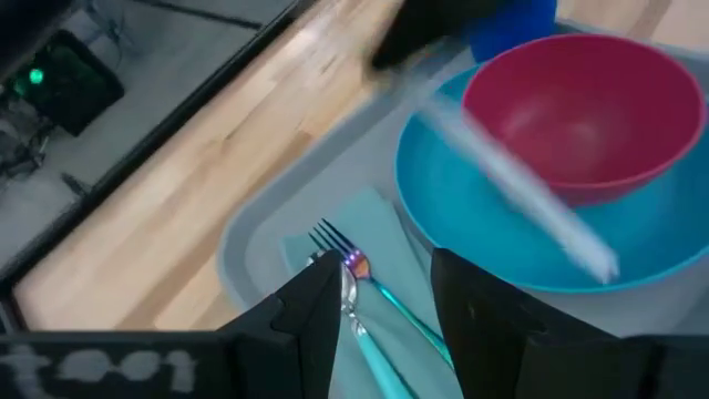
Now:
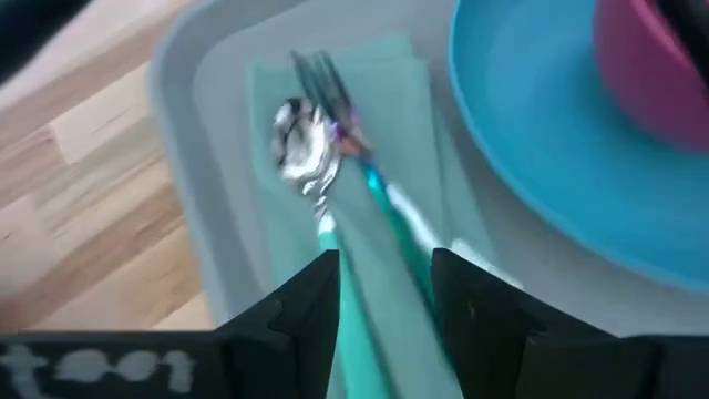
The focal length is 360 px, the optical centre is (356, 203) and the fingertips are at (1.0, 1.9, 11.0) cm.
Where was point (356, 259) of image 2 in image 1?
[387, 347]
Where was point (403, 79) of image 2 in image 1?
[379, 215]
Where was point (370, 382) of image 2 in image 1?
out of view
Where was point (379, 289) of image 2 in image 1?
[411, 366]
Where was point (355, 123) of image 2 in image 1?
[359, 255]
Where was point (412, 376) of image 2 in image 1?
out of view
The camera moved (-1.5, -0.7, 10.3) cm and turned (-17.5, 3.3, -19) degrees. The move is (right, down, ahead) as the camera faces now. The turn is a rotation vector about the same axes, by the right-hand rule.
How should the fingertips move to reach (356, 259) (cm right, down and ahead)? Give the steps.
Match in image 1: (387, 347)
Lens distortion: small
Without the rotation = (387, 347) rotated by (17.5, -3.3, 19) degrees = (337, 231)
Parallax in y = 231 - 259 = -28 px
Pixels from centre = 231 - 203 = 28 px
Depth = (focal length × move down - pixels from centre × move ahead) / parallax = (360 × (-0.7) - 28 × 10.3) / (-28) = (-252 - 288.4) / (-28) = -540.4 / (-28) = 19.3 cm
Right of the camera = (x - centre x) × depth / focal length = (356 - 356) × 19.3 / 360 = 0.0 cm
Down from the camera = (y - centre y) × depth / focal length = (259 - 203) × 19.3 / 360 = 3.0 cm
Offset = (right, down, depth) - fingertips = (0.0, 3.0, 19.3) - (1.0, 1.9, 11.0) = (-1.0, 1.1, 8.3) cm
Between the fingers? no
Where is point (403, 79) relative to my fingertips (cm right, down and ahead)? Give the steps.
Match in image 1: (379, 215)
Lens distortion: small
Without the rotation = (379, 215) rotated by (17.5, -3.3, 19) degrees = (372, 108)
Parallax in x = 372 - 403 = -31 px
Pixels from centre = 372 - 356 = 16 px
Depth = (focal length × move right - pixels from centre × move ahead) / parallax = (360 × (-1.5) - 16 × 10.3) / (-31) = (-540 - 164.8) / (-31) = -704.8 / (-31) = 22.7 cm
Right of the camera = (x - centre x) × depth / focal length = (403 - 356) × 22.7 / 360 = 3.0 cm
Down from the camera = (y - centre y) × depth / focal length = (79 - 203) × 22.7 / 360 = -7.8 cm
Offset = (right, down, depth) - fingertips = (3.0, -7.8, 22.7) - (1.0, 1.9, 11.0) = (2.0, -9.7, 11.7) cm
Between the fingers? no
